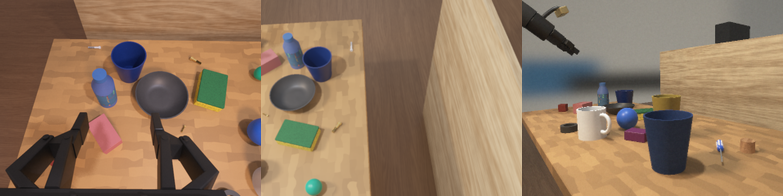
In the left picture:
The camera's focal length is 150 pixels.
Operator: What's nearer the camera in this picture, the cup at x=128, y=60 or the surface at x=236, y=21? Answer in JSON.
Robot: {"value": "cup at x=128, y=60"}
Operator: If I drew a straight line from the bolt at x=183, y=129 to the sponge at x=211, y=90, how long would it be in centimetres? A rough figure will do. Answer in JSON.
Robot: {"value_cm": 13}
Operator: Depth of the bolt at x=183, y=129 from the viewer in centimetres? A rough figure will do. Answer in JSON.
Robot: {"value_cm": 39}
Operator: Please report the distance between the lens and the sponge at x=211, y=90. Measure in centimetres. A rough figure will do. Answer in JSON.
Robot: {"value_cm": 41}
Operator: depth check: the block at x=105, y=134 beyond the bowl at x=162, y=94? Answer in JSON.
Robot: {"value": false}
